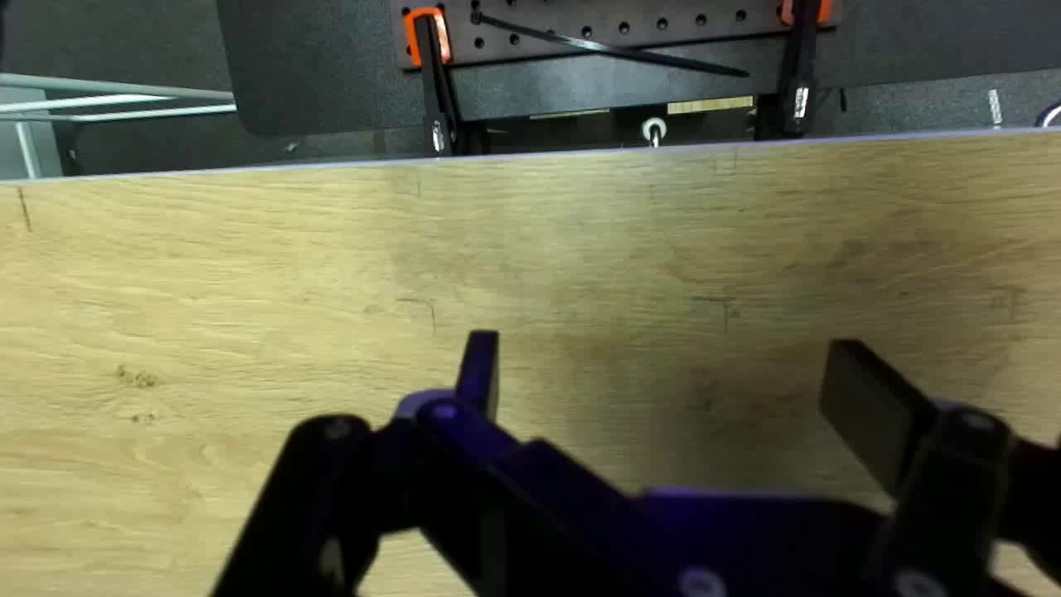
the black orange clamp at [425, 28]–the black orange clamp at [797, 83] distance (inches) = 9.6
